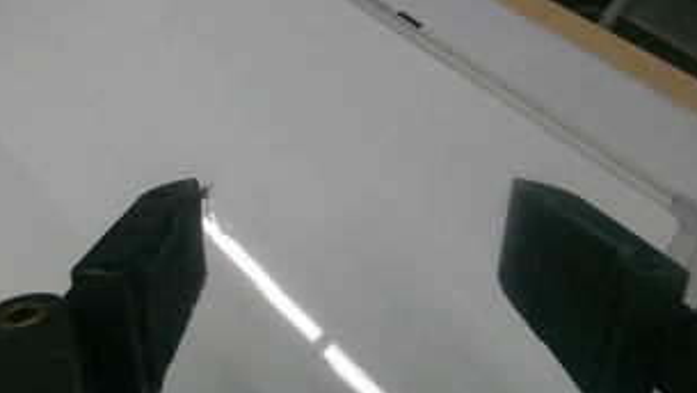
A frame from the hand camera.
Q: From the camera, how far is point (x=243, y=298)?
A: about 17 centimetres
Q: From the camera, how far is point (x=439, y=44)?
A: about 31 centimetres
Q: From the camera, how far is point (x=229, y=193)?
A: about 20 centimetres
